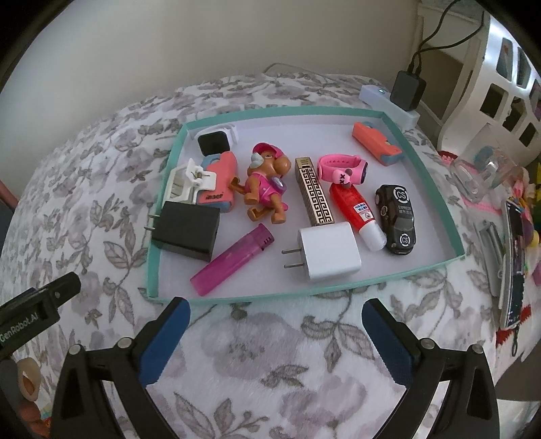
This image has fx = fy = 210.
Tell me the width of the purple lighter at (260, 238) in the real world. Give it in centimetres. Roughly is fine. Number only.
2

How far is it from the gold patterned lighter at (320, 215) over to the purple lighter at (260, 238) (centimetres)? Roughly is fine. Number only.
5

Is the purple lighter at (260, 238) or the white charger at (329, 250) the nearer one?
white charger

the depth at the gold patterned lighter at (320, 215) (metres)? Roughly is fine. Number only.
0.17

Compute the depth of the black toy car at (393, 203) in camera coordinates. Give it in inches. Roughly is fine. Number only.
7

